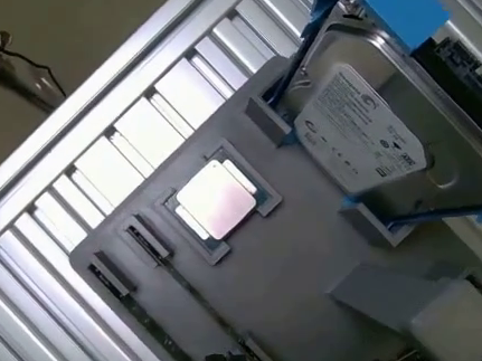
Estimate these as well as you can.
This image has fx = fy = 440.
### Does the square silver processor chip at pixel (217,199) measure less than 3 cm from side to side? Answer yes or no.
no

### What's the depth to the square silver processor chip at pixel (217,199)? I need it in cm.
29.0 cm

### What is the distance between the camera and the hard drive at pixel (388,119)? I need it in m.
0.185 m

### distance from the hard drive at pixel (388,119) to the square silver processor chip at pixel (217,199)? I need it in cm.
12.6 cm

